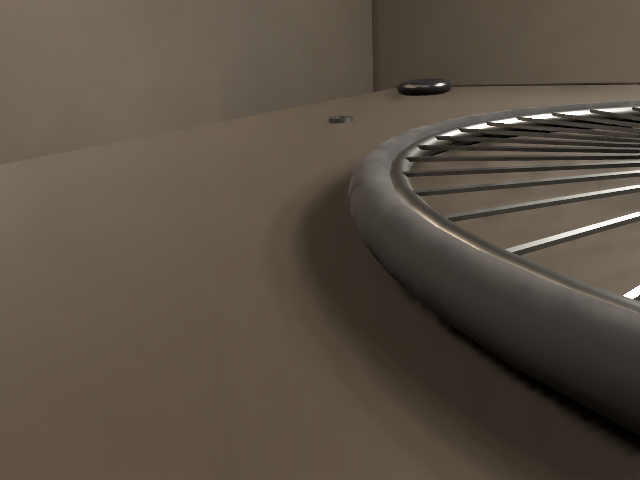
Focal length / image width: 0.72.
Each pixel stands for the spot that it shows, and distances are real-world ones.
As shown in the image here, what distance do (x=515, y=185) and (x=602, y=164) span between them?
82 mm

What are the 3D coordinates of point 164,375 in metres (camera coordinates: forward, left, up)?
(0.192, 0.064, -0.056)

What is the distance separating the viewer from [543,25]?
8.512ft

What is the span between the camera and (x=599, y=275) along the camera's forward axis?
24.9 centimetres

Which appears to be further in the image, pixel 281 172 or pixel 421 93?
pixel 421 93

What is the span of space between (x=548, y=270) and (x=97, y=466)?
180 mm

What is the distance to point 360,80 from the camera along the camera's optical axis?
125.27 inches

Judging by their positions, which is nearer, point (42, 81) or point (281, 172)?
point (281, 172)

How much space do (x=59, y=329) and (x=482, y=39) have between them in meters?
3.068

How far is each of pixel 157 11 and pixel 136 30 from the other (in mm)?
134

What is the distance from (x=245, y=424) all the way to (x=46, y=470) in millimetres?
64

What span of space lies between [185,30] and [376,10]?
1597 mm

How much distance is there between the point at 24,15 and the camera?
154.5 centimetres

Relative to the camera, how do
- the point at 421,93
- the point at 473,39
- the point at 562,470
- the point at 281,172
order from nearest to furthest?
the point at 562,470 < the point at 281,172 < the point at 421,93 < the point at 473,39

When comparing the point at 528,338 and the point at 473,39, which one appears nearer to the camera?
the point at 528,338

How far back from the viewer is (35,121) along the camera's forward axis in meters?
1.627

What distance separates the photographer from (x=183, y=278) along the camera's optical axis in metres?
0.277

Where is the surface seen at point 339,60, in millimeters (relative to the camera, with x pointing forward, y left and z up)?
(2955, -123, 1136)

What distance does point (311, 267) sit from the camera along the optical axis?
0.280m

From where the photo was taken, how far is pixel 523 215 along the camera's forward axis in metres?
0.341

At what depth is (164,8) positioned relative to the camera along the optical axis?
193.9 centimetres

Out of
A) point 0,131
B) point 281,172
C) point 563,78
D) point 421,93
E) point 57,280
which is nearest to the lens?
point 57,280

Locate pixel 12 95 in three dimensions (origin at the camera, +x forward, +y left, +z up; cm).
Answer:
(155.8, 102.6, 48.2)
